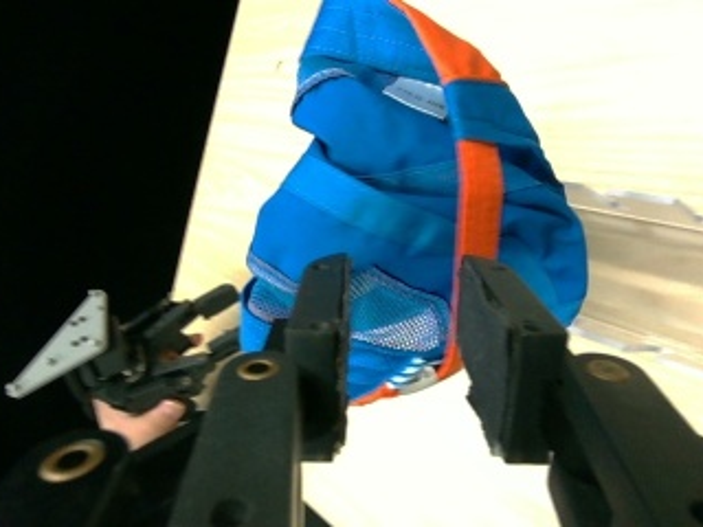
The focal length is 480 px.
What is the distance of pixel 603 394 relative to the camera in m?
0.063

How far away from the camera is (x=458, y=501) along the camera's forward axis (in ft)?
1.036

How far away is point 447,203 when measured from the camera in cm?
15.9

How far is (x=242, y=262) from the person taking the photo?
0.509 m

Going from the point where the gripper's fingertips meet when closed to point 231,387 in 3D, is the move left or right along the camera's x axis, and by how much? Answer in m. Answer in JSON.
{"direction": "left", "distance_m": 0.028}

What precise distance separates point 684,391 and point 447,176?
7.20 inches

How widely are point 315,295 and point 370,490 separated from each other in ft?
1.079

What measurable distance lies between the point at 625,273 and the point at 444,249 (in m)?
0.156

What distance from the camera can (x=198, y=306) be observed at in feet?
1.424

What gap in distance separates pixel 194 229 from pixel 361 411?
0.326 metres

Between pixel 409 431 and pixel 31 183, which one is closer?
pixel 409 431

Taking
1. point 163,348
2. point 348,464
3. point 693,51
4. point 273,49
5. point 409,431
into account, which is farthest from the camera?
point 273,49

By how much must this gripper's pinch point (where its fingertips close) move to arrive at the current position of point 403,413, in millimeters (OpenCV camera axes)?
(27, 105, 241)

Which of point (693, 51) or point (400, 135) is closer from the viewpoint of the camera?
point (400, 135)

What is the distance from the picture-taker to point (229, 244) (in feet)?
1.730

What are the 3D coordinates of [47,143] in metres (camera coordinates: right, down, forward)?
(-0.544, -0.214, 0.860)

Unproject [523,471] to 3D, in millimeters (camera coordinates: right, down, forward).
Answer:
(105, 126, 287)

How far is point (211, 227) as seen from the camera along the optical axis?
556 millimetres

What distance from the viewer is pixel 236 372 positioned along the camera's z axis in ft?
0.229

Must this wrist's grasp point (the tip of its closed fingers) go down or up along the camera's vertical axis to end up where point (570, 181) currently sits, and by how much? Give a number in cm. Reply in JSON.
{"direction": "up", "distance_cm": 5.6}

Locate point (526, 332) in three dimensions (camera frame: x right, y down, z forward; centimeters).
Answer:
(2.6, 1.0, 7.0)

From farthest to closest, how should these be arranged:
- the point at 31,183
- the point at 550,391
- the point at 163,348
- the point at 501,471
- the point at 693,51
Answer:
the point at 31,183
the point at 163,348
the point at 501,471
the point at 693,51
the point at 550,391

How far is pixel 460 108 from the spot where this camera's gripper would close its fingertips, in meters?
0.069

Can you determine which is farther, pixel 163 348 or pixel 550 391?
pixel 163 348

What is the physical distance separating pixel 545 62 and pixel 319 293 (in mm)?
287

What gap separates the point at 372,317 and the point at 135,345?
31.0 centimetres

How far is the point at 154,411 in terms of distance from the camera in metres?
0.397
